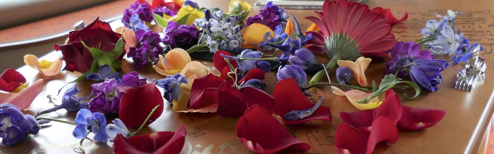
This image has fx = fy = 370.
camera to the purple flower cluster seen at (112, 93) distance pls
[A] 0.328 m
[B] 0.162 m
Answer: A
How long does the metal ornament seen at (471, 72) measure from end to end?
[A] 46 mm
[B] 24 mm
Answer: A
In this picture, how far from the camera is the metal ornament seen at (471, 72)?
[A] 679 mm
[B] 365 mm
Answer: B
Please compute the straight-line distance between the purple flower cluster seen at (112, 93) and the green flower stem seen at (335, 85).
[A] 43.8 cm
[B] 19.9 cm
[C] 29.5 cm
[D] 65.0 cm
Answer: B
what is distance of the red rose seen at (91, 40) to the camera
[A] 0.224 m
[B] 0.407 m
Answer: B
